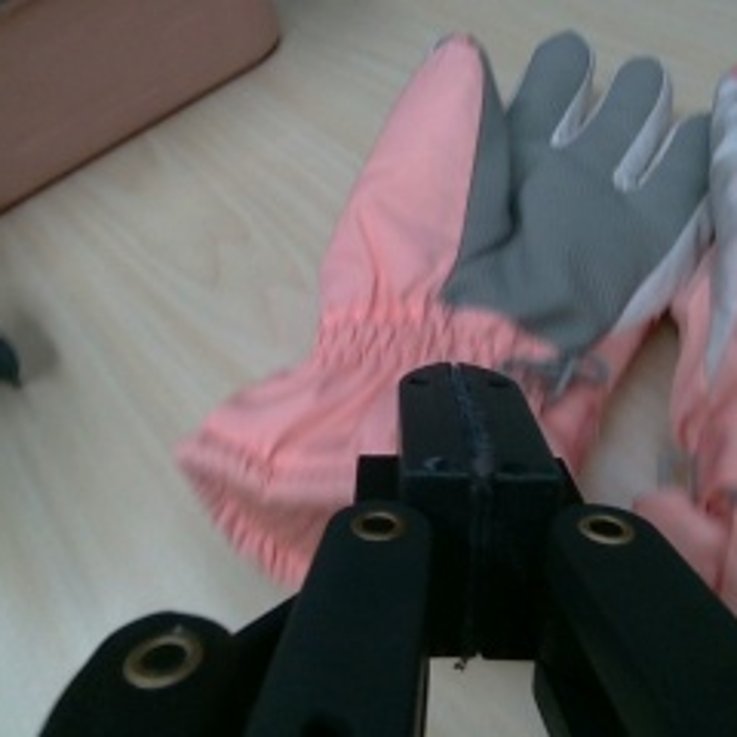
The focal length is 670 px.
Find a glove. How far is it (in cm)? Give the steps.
Position in the image: (511, 256)
Opposite edges: (337, 238), (601, 405)
Apparent span = √((601 - 337)² + (405 - 238)²) = 312 px
True span ≈ 8.4 cm
Depth = focal length · true span / apparent span = 670 · 8.4 / 312 = 18.0 cm
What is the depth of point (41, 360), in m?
0.25
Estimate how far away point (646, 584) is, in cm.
6.1
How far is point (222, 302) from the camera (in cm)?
24.5
